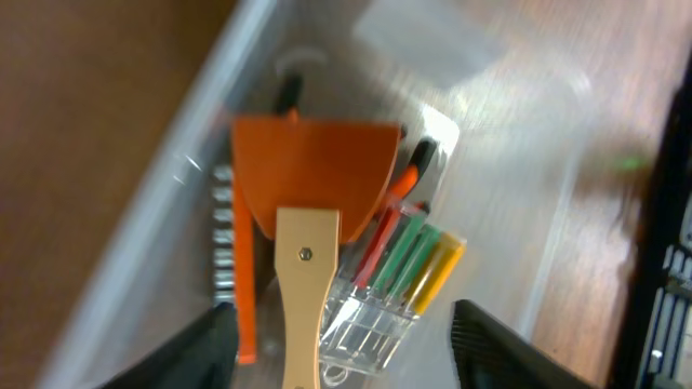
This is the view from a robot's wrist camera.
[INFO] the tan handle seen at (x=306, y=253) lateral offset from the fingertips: 2 centimetres left
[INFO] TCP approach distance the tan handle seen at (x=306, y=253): 9 centimetres
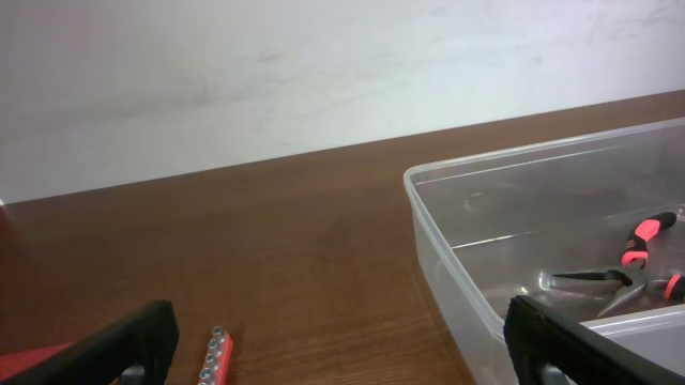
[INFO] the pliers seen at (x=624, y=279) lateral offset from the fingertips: 23 centimetres right
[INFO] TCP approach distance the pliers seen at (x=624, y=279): 15 centimetres
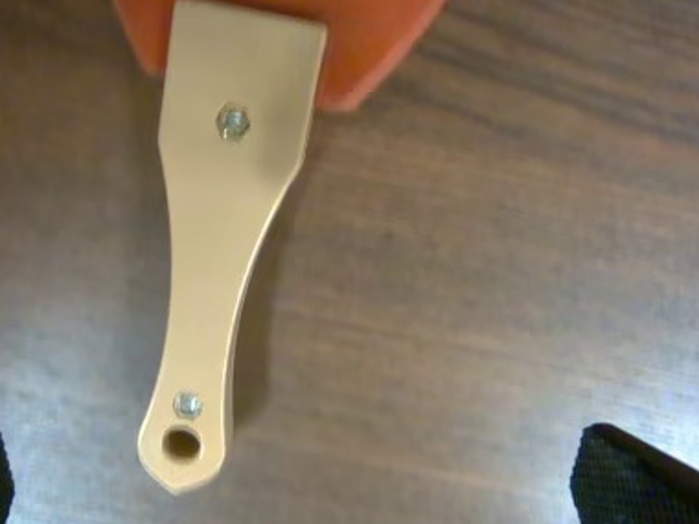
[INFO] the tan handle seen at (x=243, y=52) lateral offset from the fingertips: 1 centimetre left
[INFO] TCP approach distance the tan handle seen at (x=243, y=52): 7 centimetres
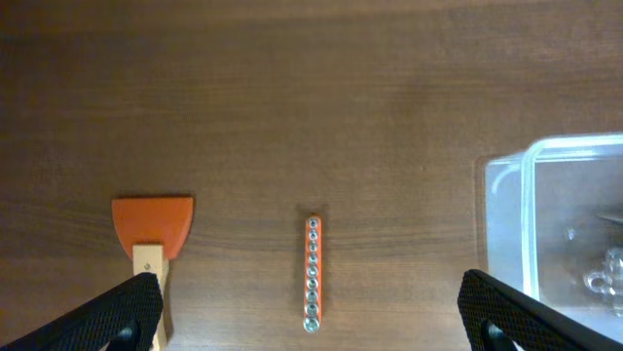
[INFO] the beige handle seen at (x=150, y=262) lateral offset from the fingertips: 18 centimetres left
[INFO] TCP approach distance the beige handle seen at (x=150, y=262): 20 centimetres
